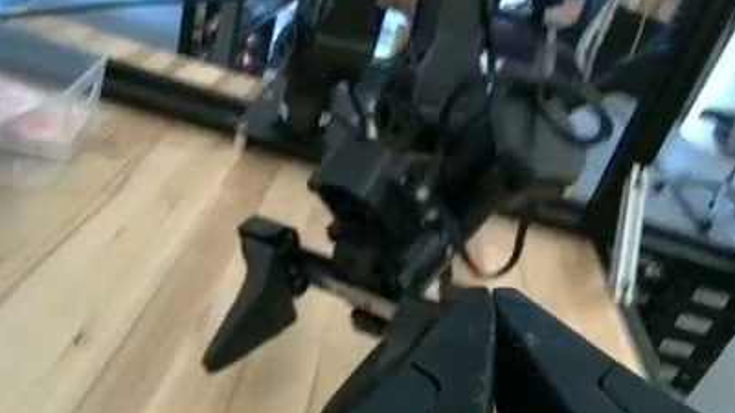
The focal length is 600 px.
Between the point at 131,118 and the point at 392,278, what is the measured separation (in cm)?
42.9

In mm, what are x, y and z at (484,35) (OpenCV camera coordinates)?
(82, -118, 407)

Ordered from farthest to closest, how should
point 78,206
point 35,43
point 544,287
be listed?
point 35,43, point 544,287, point 78,206

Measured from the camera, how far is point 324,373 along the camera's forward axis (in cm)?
41.1

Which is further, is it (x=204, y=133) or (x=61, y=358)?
(x=204, y=133)

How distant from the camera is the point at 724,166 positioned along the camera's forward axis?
3334 mm

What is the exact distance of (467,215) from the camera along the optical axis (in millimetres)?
369

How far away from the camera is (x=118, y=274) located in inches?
17.67

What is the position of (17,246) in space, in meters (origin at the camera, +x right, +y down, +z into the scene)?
(-0.243, 0.029, 0.448)

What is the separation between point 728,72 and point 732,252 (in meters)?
3.430

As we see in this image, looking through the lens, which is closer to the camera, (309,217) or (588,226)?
(309,217)

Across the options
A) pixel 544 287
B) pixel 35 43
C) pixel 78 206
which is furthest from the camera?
pixel 35 43

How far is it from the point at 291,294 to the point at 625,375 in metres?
0.320

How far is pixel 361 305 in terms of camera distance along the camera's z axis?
0.352m

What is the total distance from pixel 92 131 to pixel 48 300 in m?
0.246

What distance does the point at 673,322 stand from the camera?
2.295 feet

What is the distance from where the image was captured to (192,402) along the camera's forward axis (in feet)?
1.205

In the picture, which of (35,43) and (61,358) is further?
(35,43)

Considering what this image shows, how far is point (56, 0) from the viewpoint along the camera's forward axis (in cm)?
325.2

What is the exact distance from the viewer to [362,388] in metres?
0.288

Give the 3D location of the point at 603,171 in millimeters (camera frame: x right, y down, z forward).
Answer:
(272, -40, 656)

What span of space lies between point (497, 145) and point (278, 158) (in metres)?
0.372

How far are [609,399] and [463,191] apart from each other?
30.0cm
